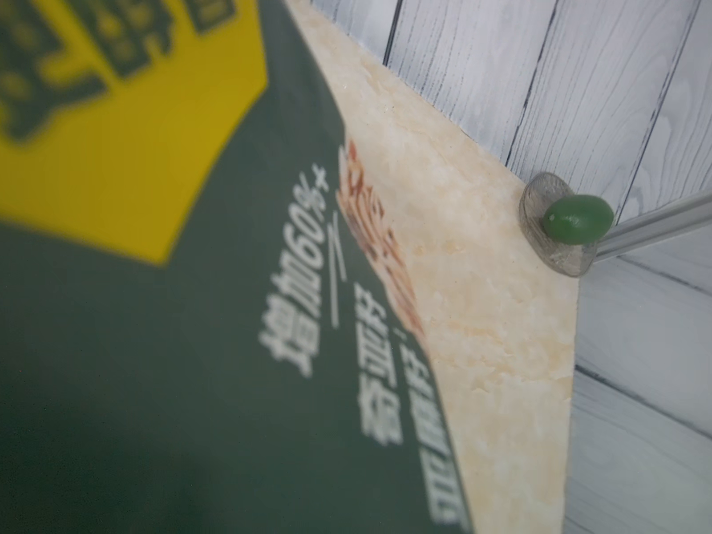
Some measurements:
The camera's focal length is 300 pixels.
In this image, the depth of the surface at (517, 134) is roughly 0.435 metres.
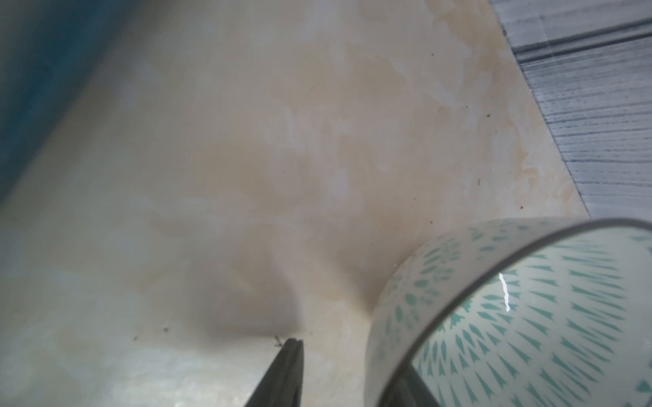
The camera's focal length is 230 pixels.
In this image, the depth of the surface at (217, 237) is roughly 0.076 metres.
